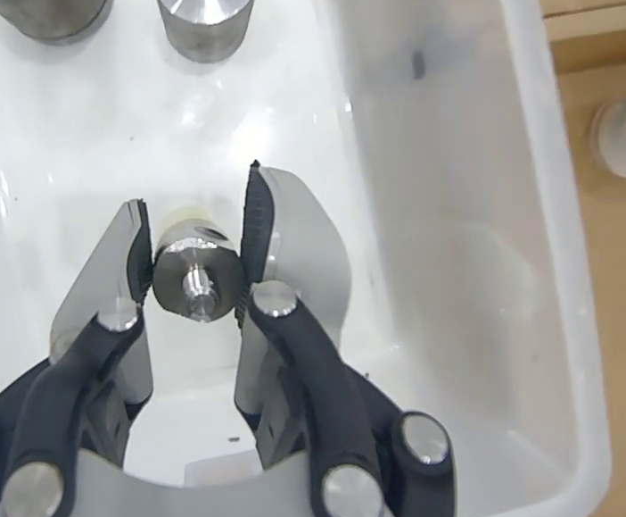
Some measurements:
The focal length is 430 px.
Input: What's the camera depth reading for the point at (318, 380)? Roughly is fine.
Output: about 8cm
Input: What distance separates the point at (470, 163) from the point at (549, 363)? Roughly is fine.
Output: about 6cm
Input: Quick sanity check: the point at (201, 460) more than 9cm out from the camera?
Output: yes
